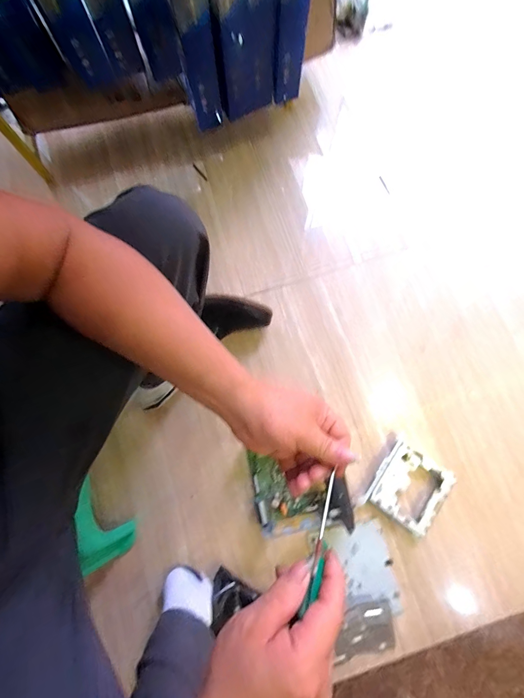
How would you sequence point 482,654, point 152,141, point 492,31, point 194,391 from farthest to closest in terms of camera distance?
point 492,31 → point 152,141 → point 482,654 → point 194,391

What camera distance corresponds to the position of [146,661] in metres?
0.48

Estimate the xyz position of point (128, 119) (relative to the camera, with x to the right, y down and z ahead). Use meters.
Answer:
(-0.338, -0.584, 0.842)

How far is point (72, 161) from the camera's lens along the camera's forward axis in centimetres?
94.5

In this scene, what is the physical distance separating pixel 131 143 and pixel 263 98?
1.323ft

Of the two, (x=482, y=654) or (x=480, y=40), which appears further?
(x=480, y=40)

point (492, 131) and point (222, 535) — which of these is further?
point (492, 131)

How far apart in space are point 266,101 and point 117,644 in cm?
121.7

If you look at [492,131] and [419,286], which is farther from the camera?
[492,131]

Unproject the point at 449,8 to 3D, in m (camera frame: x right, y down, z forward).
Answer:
(0.618, -1.122, 1.093)

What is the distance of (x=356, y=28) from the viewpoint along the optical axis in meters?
1.04

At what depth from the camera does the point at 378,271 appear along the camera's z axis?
82.1 centimetres

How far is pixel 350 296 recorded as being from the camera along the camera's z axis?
0.81 m

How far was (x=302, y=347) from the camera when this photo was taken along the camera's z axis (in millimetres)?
784

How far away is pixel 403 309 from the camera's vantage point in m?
0.80

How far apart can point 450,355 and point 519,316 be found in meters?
0.19

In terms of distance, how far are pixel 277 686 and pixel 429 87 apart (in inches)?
56.84

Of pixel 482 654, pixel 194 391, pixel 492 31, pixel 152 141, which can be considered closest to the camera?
pixel 194 391

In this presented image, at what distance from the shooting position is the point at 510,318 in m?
0.78

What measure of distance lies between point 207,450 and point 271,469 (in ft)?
0.48

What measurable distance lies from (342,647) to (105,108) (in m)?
1.24

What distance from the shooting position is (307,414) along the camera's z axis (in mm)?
313

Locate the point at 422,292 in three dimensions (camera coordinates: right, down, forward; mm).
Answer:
(393, -139, 810)
